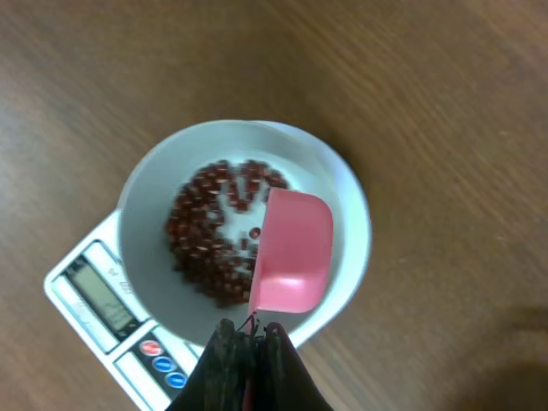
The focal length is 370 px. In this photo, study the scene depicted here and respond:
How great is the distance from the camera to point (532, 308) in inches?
10.74

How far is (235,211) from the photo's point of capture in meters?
0.233

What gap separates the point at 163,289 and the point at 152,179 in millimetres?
63

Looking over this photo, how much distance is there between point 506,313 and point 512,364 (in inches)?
1.45

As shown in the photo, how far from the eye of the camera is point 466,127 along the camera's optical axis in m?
0.276

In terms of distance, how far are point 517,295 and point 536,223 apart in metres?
0.054

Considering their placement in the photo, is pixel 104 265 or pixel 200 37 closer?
pixel 104 265

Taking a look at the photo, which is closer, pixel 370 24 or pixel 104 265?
pixel 104 265

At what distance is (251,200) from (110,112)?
140mm

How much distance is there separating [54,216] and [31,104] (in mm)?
90

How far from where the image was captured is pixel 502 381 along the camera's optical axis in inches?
10.71

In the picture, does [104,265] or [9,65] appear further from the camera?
[9,65]

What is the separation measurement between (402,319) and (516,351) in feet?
0.275

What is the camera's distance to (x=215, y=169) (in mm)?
232

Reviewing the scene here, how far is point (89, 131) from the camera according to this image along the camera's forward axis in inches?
11.01

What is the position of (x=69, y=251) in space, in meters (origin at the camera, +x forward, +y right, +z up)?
(0.278, -0.159, -0.036)

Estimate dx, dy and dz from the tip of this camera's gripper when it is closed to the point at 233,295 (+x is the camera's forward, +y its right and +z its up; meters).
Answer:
(0.136, -0.021, -0.021)

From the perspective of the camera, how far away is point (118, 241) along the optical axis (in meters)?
0.191

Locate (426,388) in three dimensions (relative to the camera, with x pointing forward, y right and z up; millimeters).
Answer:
(273, 110, -133)

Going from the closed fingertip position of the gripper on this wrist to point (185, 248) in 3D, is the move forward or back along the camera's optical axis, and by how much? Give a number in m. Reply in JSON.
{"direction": "forward", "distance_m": 0.135}

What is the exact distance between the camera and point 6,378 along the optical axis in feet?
0.912

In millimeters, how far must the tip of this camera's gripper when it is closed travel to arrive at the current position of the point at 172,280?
139

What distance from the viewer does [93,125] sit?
0.280m

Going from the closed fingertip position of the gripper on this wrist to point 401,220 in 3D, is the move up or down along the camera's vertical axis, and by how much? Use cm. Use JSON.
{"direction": "up", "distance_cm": 2.3}

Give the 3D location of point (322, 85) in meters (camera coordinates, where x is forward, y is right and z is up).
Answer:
(0.278, 0.036, 0.090)
